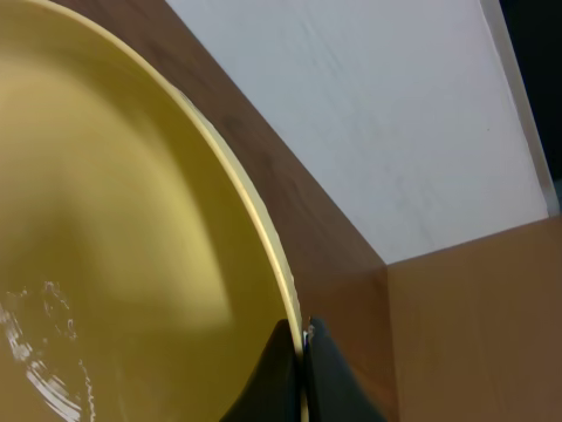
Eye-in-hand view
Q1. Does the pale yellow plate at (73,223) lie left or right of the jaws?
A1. Left

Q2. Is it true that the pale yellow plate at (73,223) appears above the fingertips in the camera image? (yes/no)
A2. Yes

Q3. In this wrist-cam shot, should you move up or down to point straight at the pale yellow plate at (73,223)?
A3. Up

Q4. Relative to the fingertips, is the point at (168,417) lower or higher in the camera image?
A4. Lower

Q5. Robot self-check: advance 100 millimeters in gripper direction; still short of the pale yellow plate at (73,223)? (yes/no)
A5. No

